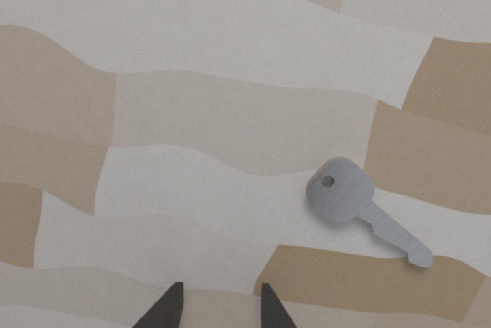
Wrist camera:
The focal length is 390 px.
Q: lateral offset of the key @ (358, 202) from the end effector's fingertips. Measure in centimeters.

right by 4.4

